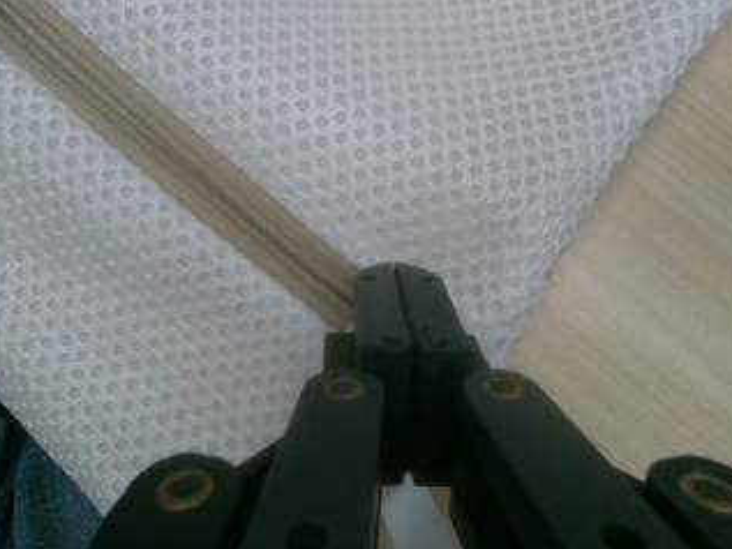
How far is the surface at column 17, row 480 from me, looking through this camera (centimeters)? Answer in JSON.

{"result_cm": 17.8}

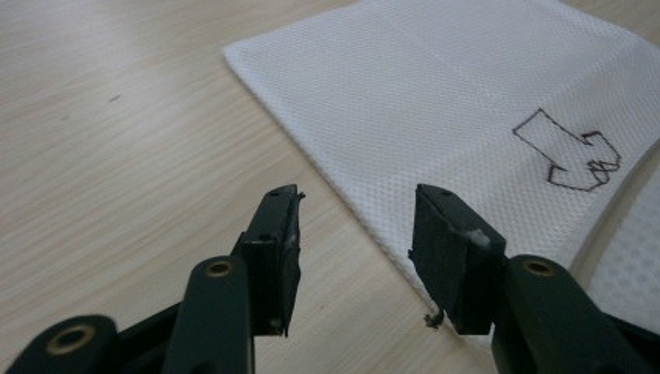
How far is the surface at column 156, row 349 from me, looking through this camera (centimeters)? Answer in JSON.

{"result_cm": 6.3}

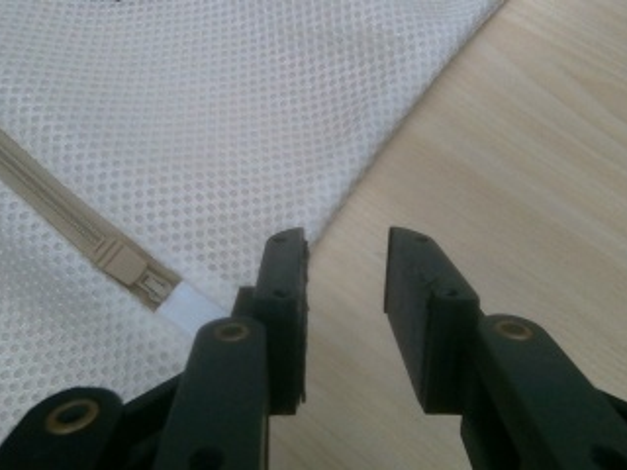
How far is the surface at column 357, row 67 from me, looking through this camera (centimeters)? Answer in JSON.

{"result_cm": 17.4}

